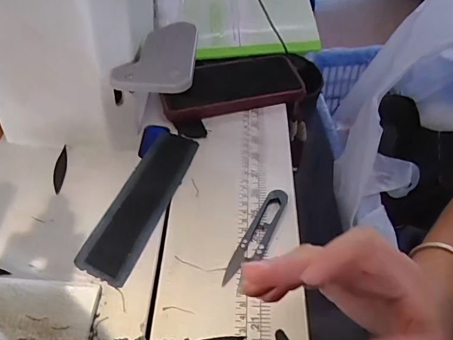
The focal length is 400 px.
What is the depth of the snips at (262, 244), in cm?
34.3
